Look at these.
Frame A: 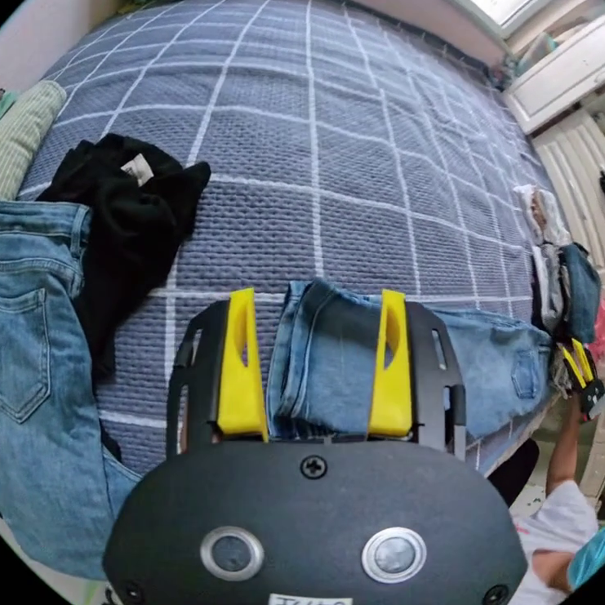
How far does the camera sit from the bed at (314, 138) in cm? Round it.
32 centimeters.
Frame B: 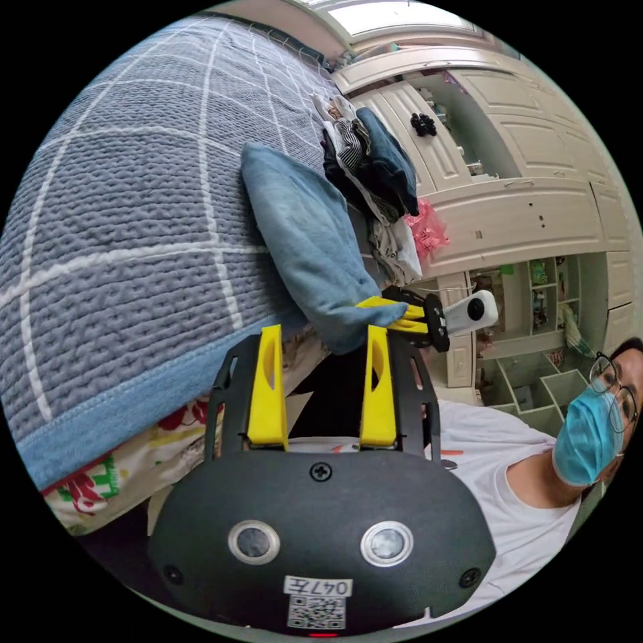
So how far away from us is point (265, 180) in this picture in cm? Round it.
16 centimeters.
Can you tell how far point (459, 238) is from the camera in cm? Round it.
81 centimeters.
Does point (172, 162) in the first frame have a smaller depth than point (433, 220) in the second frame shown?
Yes.
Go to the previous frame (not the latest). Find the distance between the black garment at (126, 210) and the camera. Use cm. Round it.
19 centimeters.
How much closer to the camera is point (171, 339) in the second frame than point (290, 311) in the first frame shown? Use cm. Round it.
16 centimeters.
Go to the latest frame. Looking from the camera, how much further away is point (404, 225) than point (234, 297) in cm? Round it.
44 centimeters.
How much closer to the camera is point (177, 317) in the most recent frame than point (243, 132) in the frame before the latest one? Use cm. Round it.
17 centimeters.
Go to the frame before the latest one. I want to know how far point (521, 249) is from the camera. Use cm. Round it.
50 centimeters.
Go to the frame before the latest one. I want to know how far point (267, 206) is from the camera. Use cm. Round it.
28 centimeters.
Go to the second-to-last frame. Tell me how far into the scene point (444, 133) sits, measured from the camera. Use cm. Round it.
47 centimeters.
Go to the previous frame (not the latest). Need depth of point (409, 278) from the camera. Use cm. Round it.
34 centimeters.
